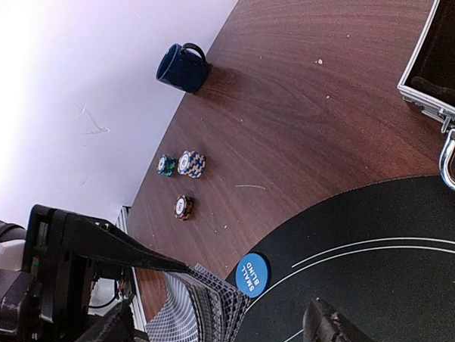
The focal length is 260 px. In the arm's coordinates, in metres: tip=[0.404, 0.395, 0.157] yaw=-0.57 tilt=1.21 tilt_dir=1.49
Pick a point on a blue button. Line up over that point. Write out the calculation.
Blue button: at (252, 275)
Going straight down, the gripper lands at: (356, 304)
Gap right in the image ≈ -0.108 m
Gap up in the image ≈ 0.047 m
Image right, in the arm's axes = (cos(yaw), sin(yaw)) = (cos(-0.57), sin(-0.57)) = (0.842, -0.540)
Image up, in the arm's axes = (-sin(yaw), cos(yaw)) = (0.540, 0.842)
Move = gap right × image right + gap up × image up = -0.108 × (0.842, -0.540) + 0.047 × (0.540, 0.842) = (-0.066, 0.098) m
Goal = tip + move = (0.404, 0.395) + (-0.066, 0.098) = (0.338, 0.493) m
Distance to move = √((-0.066)² + 0.098²) = 0.118 m
Lined up already (within 0.02 m)? 0.118 ≥ 0.02, so no
